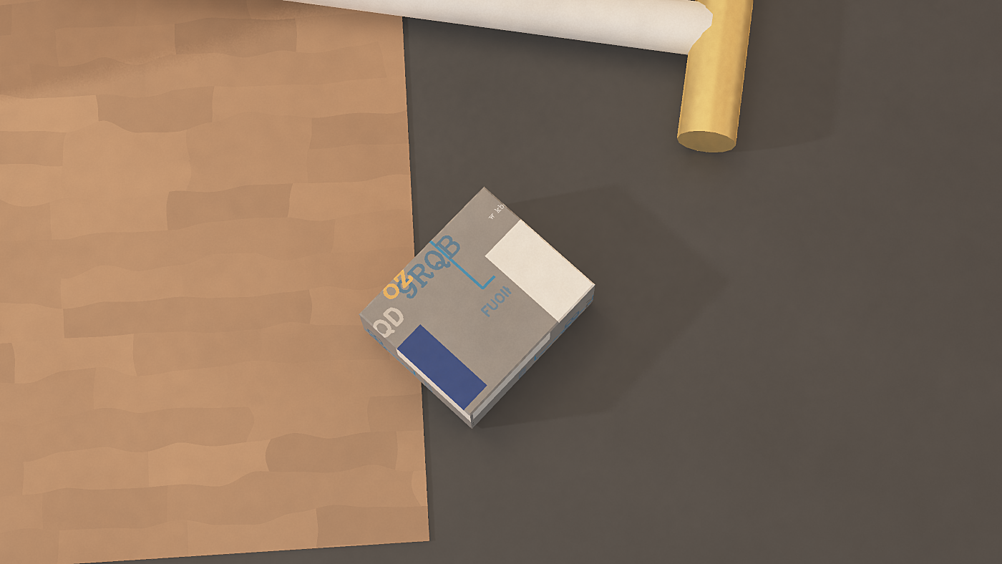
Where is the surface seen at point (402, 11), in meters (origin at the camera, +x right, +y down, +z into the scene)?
(-0.046, -0.126, 0.825)

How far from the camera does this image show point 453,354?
764 millimetres

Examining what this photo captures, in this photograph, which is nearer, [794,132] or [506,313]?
[506,313]

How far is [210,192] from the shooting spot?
2.682 ft

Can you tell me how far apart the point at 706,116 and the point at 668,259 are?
0.067 meters

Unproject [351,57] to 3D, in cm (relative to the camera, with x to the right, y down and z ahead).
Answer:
(-7.1, -10.6, 83.5)

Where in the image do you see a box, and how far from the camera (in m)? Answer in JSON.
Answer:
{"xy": [477, 306], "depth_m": 0.770}

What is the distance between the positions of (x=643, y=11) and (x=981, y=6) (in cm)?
16.6

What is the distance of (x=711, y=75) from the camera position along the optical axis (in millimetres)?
802

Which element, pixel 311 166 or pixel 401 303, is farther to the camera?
pixel 311 166

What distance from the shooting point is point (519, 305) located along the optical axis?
0.770 meters

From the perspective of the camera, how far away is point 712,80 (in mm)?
801

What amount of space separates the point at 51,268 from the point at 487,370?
210 mm

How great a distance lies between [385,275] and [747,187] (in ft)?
0.565

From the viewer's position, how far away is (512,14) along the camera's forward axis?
81.6 centimetres

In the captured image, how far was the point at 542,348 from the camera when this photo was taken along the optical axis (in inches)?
30.75

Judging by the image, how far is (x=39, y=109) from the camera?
0.829m
